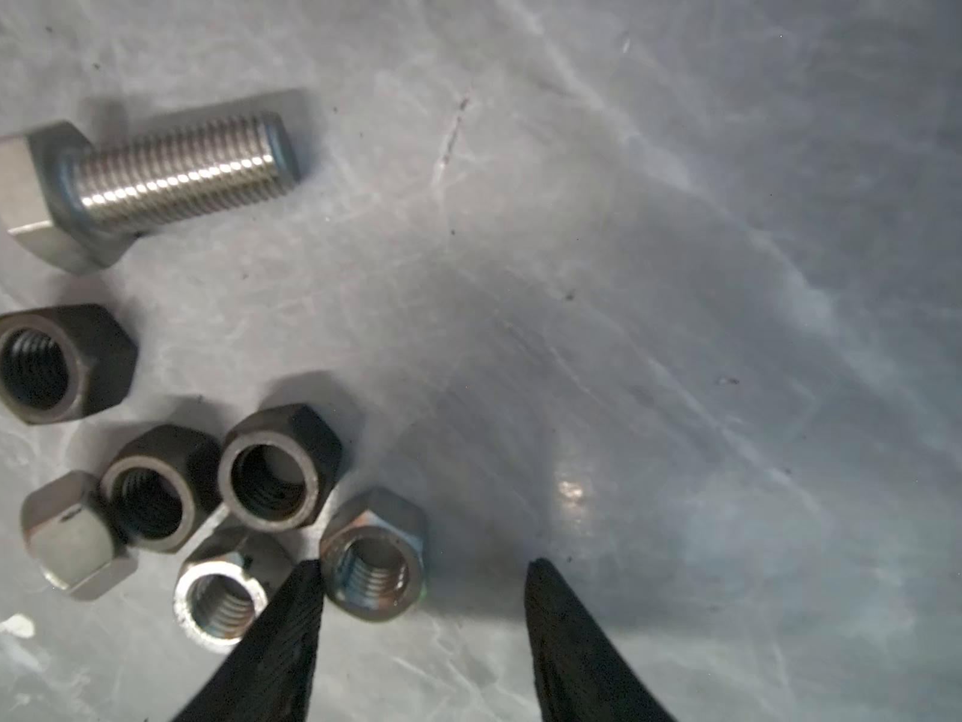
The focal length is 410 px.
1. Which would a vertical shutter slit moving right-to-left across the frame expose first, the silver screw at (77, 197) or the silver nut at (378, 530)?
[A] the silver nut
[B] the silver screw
A
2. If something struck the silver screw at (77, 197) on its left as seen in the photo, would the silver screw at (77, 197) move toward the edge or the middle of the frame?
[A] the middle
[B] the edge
A
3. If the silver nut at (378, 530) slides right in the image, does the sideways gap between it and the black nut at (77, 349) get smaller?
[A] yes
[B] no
B
